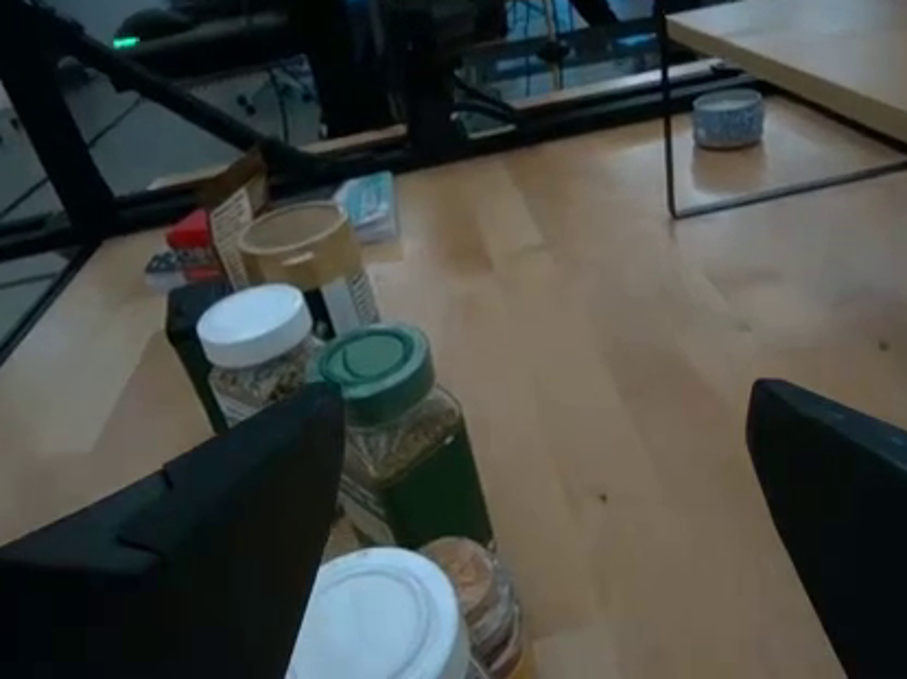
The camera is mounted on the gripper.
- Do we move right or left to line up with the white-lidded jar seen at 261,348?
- In the photo, the white-lidded jar seen at 261,348 is found to the left of the gripper.
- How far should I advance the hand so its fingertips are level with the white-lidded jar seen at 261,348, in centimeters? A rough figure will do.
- Measured along the approach axis, the fingertips are short of the white-lidded jar seen at 261,348 by 16 cm.
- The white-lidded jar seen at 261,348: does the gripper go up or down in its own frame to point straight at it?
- In the gripper frame, pointing straight at the white-lidded jar seen at 261,348 requires the gripper to move down.
